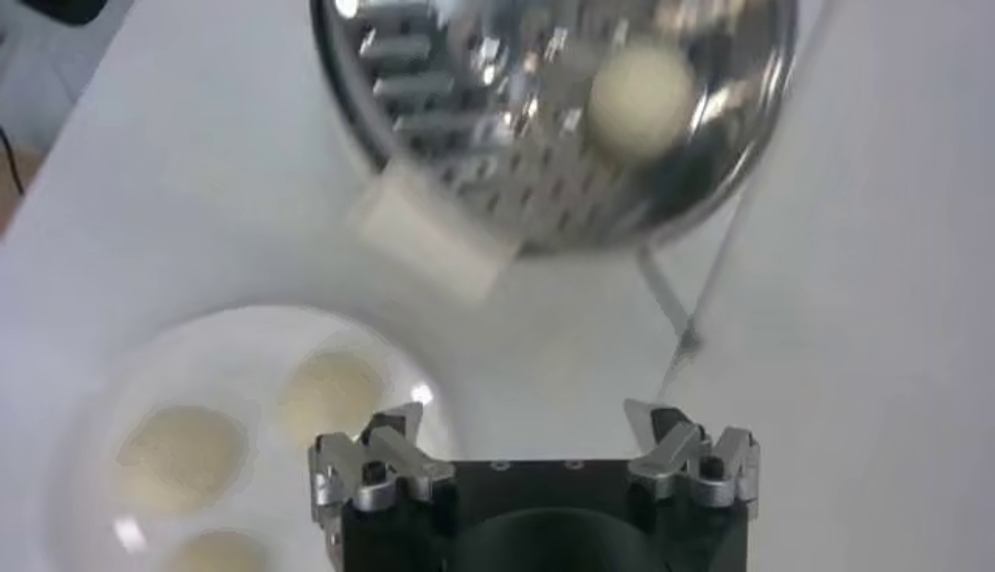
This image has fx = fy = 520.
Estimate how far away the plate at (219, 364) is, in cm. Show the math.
Actual span ≈ 19.5 cm
Edges: (251, 308), (251, 535)
Span in the image = 535 − 308 = 227 px
Distance from the camera = focal length × actual span / span in the image = 520 × 19.5 / 227 = 44.7 cm
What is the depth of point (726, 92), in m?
0.352
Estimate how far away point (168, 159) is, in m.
0.399
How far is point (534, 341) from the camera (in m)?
0.516
